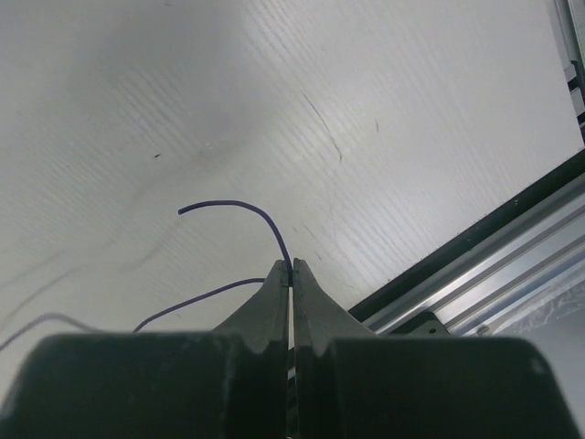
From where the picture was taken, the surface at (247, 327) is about 0.080 metres away.
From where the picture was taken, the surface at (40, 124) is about 0.183 metres away.
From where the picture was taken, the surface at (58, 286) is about 0.231 metres away.
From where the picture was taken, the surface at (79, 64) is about 0.173 metres away.
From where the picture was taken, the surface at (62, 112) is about 0.182 metres away.
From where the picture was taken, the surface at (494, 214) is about 0.271 metres away.
